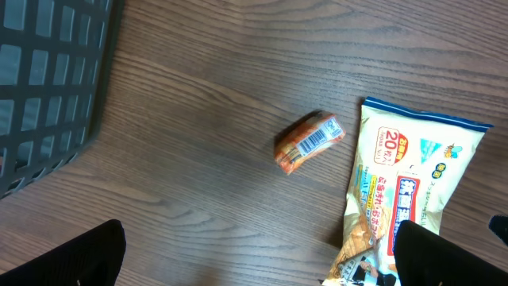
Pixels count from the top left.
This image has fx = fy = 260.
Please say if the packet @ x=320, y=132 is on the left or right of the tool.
right
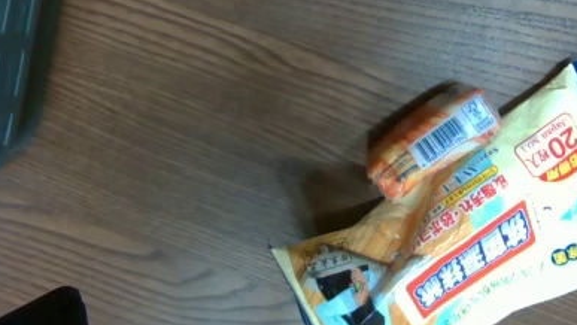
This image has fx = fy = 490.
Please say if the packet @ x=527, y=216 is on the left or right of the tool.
right
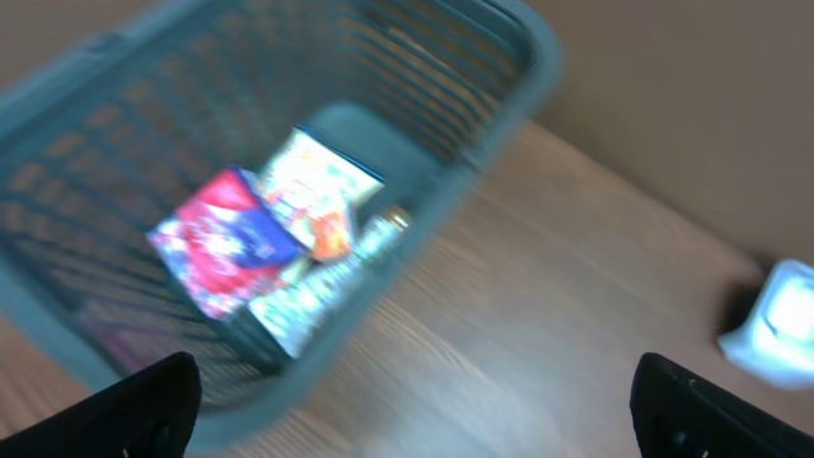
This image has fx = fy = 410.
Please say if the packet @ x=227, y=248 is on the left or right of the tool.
left
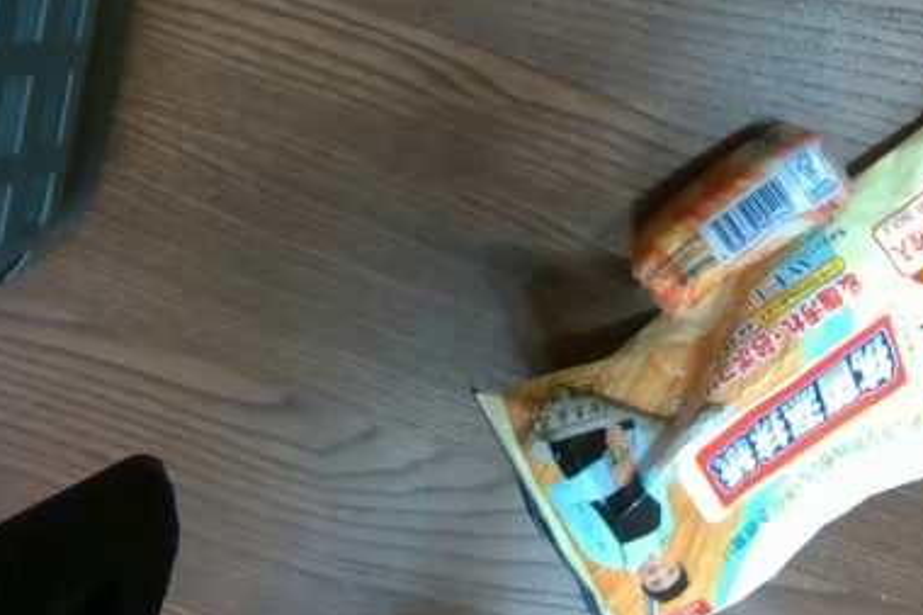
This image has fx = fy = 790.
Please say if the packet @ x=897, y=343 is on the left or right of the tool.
right
